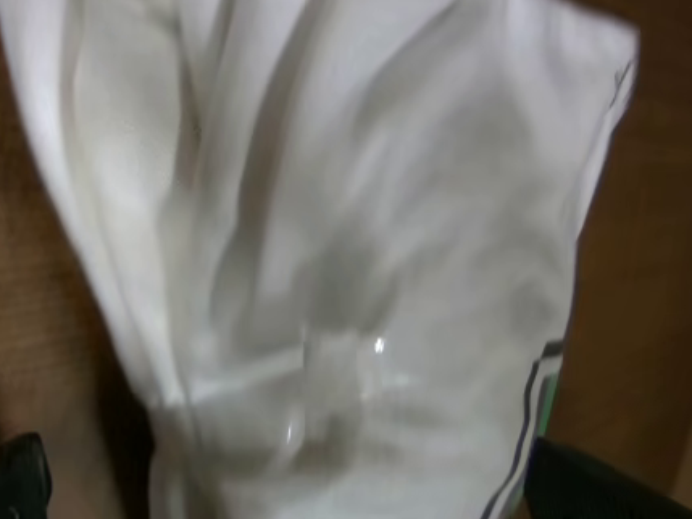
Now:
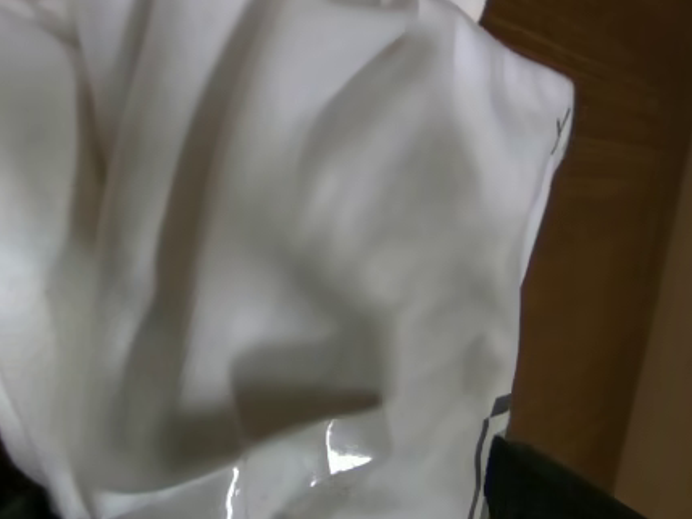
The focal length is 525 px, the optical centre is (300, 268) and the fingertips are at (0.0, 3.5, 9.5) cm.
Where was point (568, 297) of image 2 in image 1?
[635, 271]
